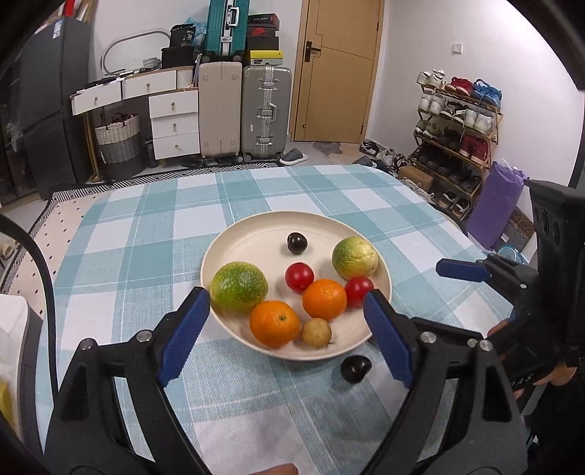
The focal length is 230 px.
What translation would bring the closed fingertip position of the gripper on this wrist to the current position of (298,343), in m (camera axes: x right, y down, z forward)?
(0.013, 0.084, 0.082)

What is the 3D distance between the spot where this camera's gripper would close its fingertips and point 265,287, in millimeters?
98

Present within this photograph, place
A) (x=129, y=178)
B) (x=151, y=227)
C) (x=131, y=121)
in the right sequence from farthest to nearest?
(x=129, y=178)
(x=131, y=121)
(x=151, y=227)

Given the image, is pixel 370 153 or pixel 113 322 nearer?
pixel 113 322

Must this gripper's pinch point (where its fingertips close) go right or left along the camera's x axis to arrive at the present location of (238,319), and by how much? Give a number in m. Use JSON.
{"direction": "left", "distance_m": 0.052}

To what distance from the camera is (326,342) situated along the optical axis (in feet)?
0.654

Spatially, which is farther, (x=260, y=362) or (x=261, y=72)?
(x=261, y=72)

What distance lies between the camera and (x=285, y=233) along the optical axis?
1.142 feet

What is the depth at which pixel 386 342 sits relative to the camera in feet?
0.259

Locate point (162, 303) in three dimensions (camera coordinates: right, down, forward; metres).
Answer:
(-0.151, 0.091, 0.234)

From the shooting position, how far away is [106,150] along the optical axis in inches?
58.26

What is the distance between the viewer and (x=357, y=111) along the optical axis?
8.638ft

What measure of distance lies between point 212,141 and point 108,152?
1041 mm

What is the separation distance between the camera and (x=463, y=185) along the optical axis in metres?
1.422

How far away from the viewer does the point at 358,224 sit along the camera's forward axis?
1.321ft

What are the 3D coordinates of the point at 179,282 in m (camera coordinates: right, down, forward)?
(-0.140, 0.070, 0.264)

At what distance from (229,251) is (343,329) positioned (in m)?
0.179

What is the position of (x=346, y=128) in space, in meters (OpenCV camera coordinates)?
(0.808, -1.368, 2.760)

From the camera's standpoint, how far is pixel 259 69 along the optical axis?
1569mm

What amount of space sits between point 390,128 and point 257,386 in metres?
3.047

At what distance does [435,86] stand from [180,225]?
2179 millimetres

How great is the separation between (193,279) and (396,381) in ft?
0.898

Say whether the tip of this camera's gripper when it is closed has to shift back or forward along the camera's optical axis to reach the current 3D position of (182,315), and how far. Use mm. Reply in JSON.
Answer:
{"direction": "back", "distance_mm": 47}

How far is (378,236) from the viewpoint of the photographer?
381 millimetres

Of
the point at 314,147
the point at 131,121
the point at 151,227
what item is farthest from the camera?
the point at 314,147

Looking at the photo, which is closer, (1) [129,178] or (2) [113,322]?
(2) [113,322]

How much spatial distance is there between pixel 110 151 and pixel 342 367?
7.500 feet
